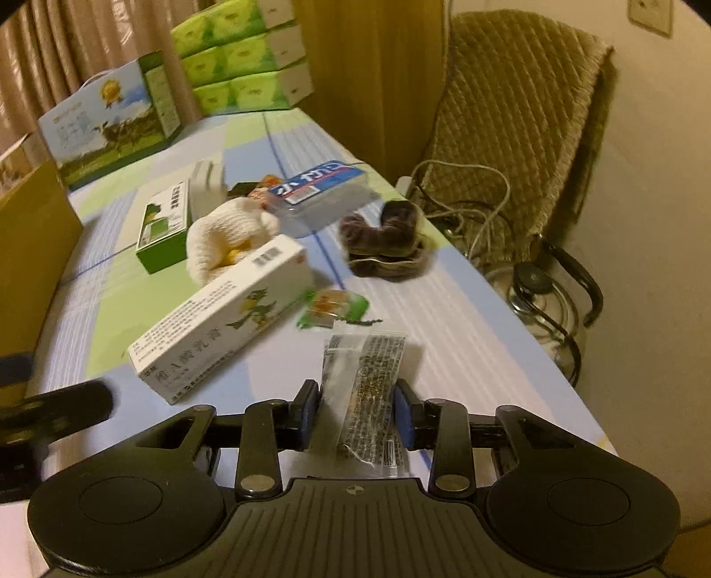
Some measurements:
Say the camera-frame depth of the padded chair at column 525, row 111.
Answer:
51 cm.
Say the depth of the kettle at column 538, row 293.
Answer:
35 cm.
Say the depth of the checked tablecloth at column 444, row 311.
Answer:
21 cm.
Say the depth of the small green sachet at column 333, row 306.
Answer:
21 cm.
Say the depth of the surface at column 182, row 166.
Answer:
43 cm.
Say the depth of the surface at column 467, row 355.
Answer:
19 cm.
